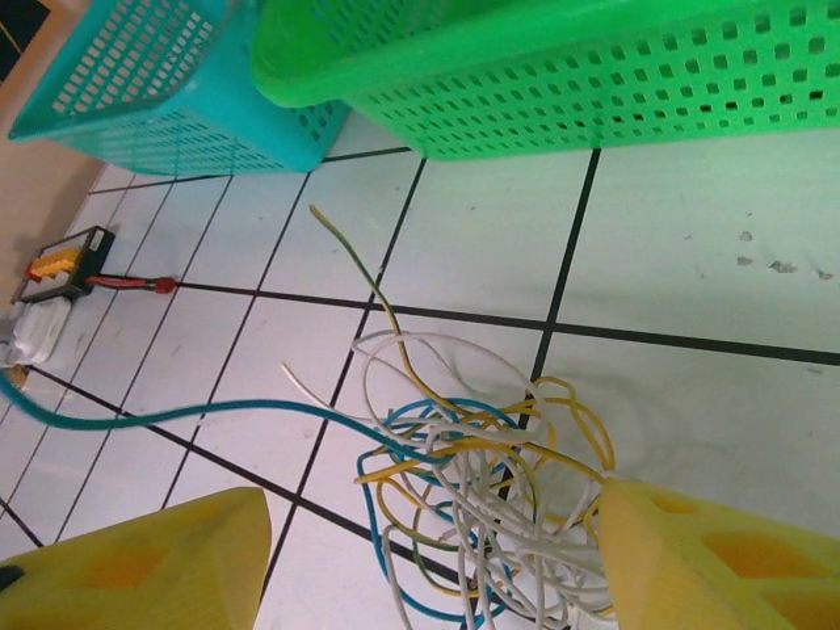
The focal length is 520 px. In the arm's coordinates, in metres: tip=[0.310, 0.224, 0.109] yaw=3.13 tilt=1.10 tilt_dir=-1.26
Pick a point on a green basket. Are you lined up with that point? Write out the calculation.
Green basket: pixel (467, 78)
Spot straight below the gripper: (580, 559)
Offset right in the image ≈ 0.005 m (measured in the arm's xy plane; from this camera angle, the point appears left of the landing spot)
Offset up in the image ≈ 0.151 m
Image right, in the arm's axes = (cos(yaw), sin(yaw)) = (cos(3.13), sin(3.13)) = (-1.000, 0.012)
Image up, in the arm's axes = (-sin(yaw), cos(yaw)) = (-0.012, -1.000)
Move = offset right · image right + offset up · image up = 0.005 · (-1.000, 0.012) + 0.151 · (-0.012, -1.000) = (-0.007, -0.151) m
Goal = tip + move = (0.310, 0.224) + (-0.007, -0.151) = (0.303, 0.073) m
Length of the move = √((-0.007)² + (-0.151)²) = 0.151 m
Lined up (within 0.02 m)? 0.151 ≥ 0.02, so no
